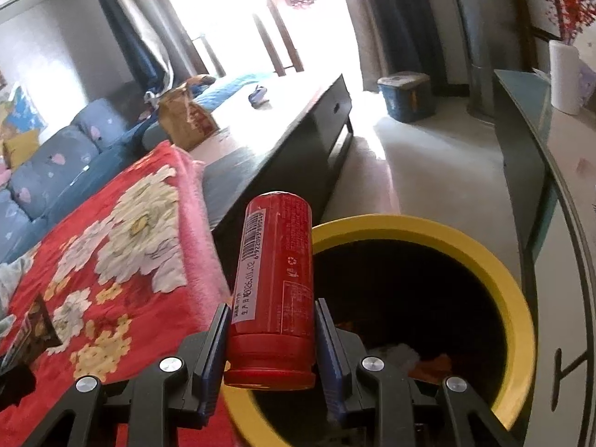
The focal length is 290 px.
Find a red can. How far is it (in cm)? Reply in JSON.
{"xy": [271, 353], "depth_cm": 9.2}
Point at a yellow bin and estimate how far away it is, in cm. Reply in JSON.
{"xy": [415, 282], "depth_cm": 28.9}
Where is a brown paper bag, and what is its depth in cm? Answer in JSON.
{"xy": [187, 122], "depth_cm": 98.2}
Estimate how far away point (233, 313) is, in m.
0.11
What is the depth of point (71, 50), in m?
2.06
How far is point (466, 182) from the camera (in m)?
0.93
